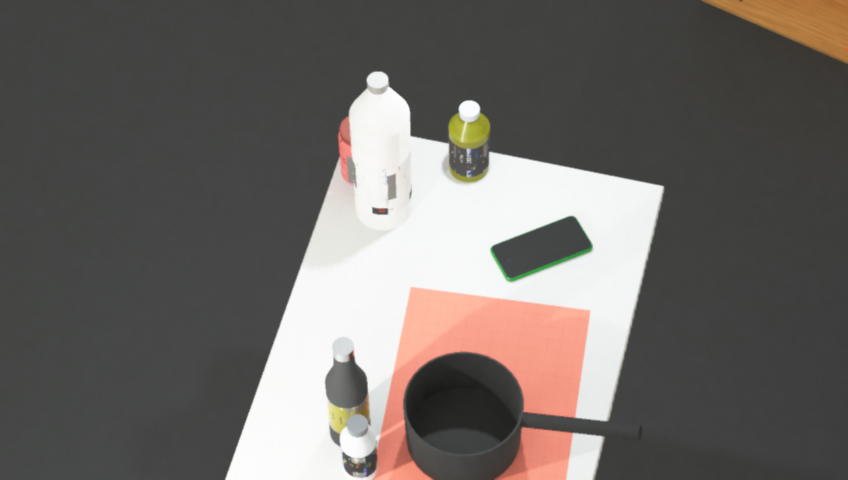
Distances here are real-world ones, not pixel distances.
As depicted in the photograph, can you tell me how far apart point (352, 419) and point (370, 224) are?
43.0 centimetres

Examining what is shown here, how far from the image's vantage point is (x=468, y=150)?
10.552 feet

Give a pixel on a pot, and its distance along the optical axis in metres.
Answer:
(478, 418), 3.037 metres

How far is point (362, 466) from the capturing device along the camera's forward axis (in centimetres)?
294.4

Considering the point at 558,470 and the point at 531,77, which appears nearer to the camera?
the point at 558,470

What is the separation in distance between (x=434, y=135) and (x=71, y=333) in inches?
34.21

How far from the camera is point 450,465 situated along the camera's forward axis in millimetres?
2926

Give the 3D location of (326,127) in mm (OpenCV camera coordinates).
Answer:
(-206, -238, 4445)

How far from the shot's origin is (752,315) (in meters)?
4.161

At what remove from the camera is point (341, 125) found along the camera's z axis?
10.518 ft

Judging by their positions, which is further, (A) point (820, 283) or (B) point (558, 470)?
(A) point (820, 283)

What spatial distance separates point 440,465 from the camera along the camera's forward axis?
293.6 centimetres

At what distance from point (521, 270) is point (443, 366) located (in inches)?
9.67

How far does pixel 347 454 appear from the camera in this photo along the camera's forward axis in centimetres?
292.5

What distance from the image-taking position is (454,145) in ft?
10.571

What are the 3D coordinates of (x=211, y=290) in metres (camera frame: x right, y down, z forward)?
(-0.426, 0.101, 4.212)

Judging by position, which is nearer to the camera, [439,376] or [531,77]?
[439,376]

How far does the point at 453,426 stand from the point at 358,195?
400mm
